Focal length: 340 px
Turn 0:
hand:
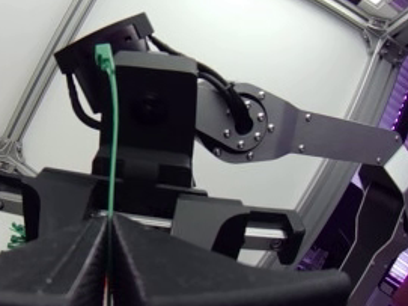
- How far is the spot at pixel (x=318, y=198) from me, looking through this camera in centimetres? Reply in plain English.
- The depth at the spot at pixel (x=318, y=198) is 74.2 centimeters.
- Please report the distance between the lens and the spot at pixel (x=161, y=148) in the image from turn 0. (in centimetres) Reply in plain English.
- The z-distance from the camera to the spot at pixel (x=161, y=148) in the image from turn 0 is 16.2 centimeters.
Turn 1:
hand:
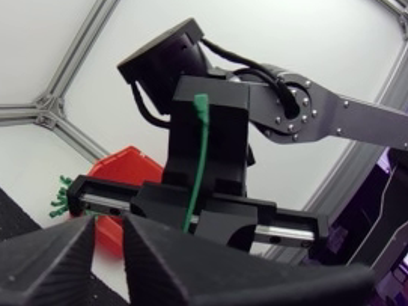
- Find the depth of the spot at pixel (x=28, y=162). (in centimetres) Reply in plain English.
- The depth at the spot at pixel (x=28, y=162) is 63.7 centimeters.
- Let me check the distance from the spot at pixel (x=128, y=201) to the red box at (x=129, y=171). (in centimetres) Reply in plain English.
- A straight line from the spot at pixel (x=128, y=201) to the red box at (x=129, y=171) would be 53.9 centimeters long.
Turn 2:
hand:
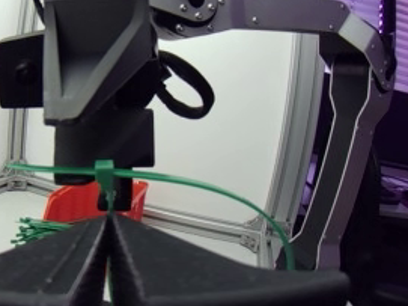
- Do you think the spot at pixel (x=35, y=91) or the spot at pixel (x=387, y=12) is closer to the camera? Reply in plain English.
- In the depth comparison of the spot at pixel (x=35, y=91) and the spot at pixel (x=387, y=12), the closer one is the spot at pixel (x=35, y=91).
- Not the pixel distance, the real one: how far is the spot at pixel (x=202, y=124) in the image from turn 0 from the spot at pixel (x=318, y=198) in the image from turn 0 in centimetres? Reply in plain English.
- The segment joining the spot at pixel (x=202, y=124) in the image from turn 0 and the spot at pixel (x=318, y=198) in the image from turn 0 has a length of 55.6 centimeters.
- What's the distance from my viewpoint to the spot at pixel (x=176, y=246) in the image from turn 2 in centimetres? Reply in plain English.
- Relative to the camera, the spot at pixel (x=176, y=246) in the image from turn 2 sits at a depth of 7.4 centimeters.
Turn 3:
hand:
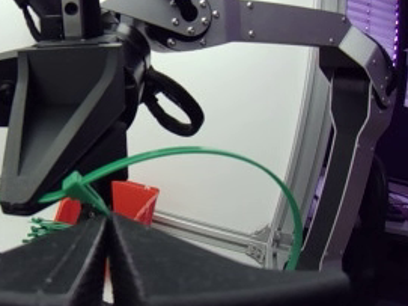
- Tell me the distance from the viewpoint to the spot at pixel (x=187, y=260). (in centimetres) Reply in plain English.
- Looking through the camera, the spot at pixel (x=187, y=260) is about 6.3 centimeters away.
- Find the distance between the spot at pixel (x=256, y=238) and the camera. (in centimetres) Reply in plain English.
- From the look of it, the spot at pixel (x=256, y=238) is 81.5 centimeters from the camera.
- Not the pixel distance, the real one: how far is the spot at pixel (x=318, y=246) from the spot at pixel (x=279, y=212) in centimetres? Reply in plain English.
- As the crow flies, the spot at pixel (x=318, y=246) to the spot at pixel (x=279, y=212) is 41.3 centimeters.
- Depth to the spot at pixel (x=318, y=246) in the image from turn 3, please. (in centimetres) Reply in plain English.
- Measured from the camera, the spot at pixel (x=318, y=246) in the image from turn 3 is 38.4 centimeters away.
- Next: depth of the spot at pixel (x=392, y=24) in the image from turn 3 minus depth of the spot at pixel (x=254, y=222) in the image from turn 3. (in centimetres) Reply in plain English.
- The camera's distance to the spot at pixel (x=392, y=24) in the image from turn 3 is greater than its distance to the spot at pixel (x=254, y=222) in the image from turn 3 by 145.3 centimeters.
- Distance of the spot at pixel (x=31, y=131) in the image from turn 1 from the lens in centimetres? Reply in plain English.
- The distance from the camera to the spot at pixel (x=31, y=131) in the image from turn 1 comes out to 76.0 centimeters.
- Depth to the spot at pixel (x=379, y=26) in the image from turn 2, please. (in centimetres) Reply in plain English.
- The distance from the camera to the spot at pixel (x=379, y=26) in the image from turn 2 is 229.6 centimeters.
